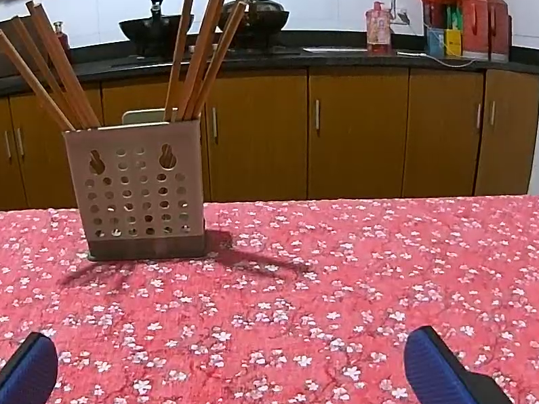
Measure the width of the perforated beige plastic utensil holder from the image.
=> about 127 millimeters
From where this photo was taken, how far away is the perforated beige plastic utensil holder?
=> about 395 millimeters
What is the true 3D distance from the long bamboo chopstick seen at (76, 95) to the perforated beige plastic utensil holder seen at (136, 178)?
=> about 99 millimeters
What's the depth to the long bamboo chopstick seen at (76, 95)?
=> about 347 millimeters
